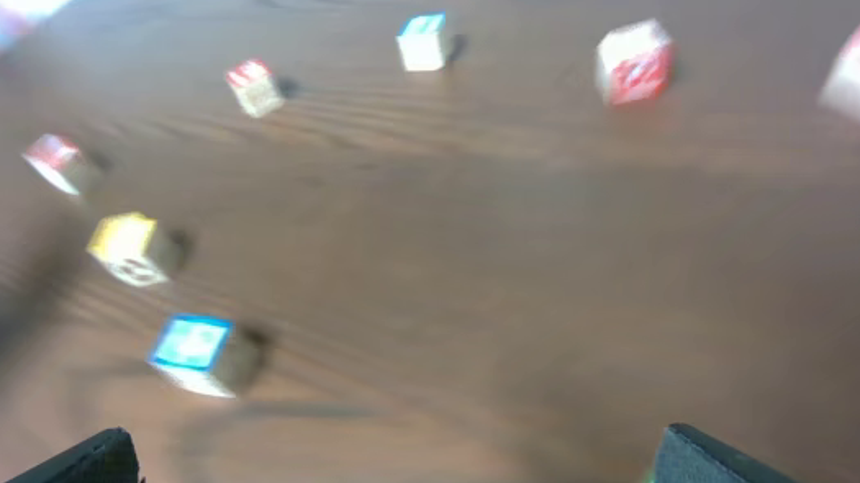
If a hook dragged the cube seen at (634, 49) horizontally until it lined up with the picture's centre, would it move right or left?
Left
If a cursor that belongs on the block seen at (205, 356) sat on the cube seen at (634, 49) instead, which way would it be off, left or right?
Right
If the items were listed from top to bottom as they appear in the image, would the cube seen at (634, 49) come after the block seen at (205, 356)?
No
